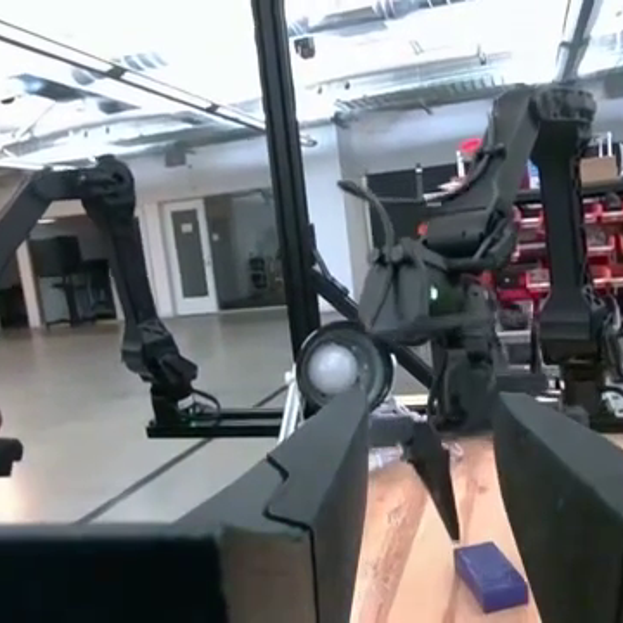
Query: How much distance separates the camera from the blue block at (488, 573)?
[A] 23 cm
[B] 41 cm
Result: B
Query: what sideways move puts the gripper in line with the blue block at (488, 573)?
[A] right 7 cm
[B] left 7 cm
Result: A
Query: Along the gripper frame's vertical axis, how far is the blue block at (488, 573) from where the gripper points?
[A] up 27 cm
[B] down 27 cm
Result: B
